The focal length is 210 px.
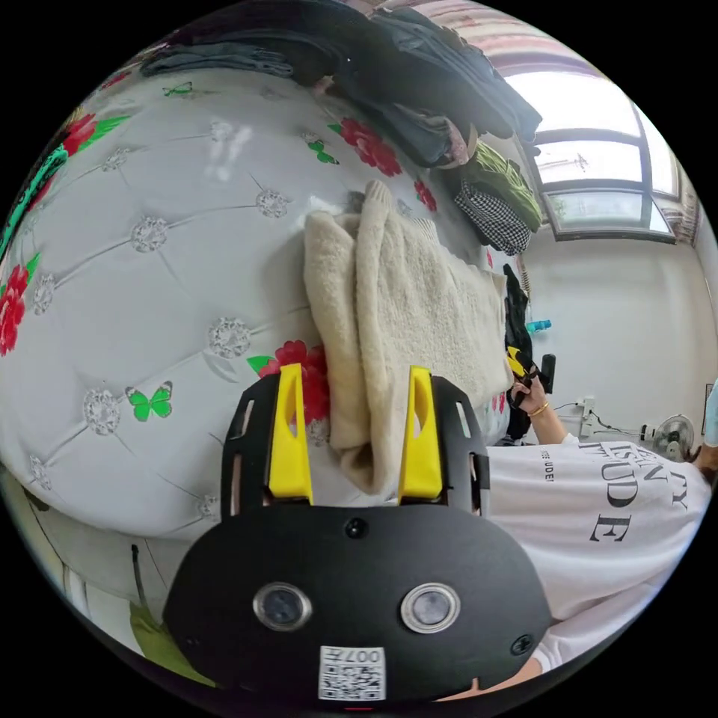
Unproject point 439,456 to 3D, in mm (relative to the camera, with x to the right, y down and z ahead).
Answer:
(29, 34, 72)

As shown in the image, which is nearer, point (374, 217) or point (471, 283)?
point (374, 217)

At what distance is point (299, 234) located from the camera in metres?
0.194

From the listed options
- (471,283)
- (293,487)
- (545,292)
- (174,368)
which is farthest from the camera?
(545,292)

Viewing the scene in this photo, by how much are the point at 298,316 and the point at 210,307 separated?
83 mm

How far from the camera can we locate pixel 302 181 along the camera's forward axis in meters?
0.188

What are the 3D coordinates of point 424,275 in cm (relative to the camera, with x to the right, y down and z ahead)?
(7.9, -11.3, 24.6)

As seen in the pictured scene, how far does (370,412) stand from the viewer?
0.643ft

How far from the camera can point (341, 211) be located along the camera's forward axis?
8.92 inches

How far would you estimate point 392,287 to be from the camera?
8.20 inches

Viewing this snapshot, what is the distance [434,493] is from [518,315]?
4.444ft

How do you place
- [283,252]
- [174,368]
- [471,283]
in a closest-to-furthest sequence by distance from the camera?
[174,368] → [283,252] → [471,283]

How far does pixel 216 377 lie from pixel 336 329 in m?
0.112

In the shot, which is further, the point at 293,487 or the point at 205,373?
the point at 205,373

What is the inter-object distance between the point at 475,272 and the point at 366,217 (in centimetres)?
33.6

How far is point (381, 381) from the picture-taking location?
0.182 metres

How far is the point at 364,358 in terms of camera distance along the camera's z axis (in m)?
0.184

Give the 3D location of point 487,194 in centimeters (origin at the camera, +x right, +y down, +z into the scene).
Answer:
(31.8, -43.1, 37.0)

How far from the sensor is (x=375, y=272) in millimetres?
185

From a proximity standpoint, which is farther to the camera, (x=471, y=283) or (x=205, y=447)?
(x=471, y=283)

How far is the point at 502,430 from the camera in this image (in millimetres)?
924

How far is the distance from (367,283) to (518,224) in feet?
1.995

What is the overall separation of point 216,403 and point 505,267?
1.320 m
